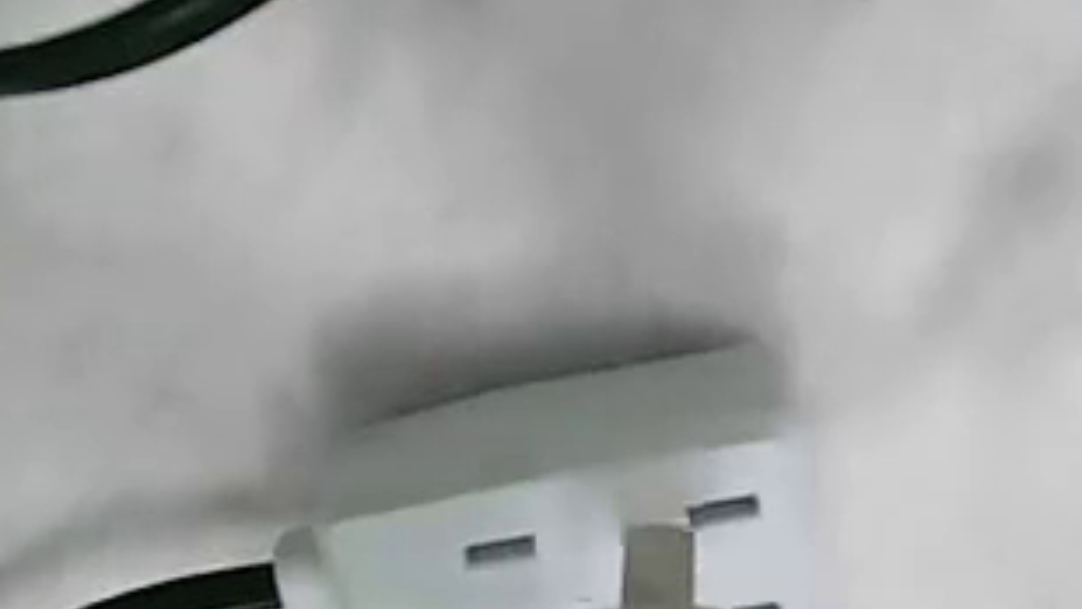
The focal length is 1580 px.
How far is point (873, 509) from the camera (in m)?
0.172
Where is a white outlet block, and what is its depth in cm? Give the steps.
Location: (488, 505)
Edges: (280, 578), (815, 515)
Apparent span = sqrt((815 - 280)^2 + (578 - 515)^2) = 539 px
Physical span: about 5.8 cm
Distance from the camera = focal length * physical span / apparent span = 1580 * 5.8 / 539 = 17.0 cm
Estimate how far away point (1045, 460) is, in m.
0.168
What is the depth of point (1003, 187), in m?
0.154
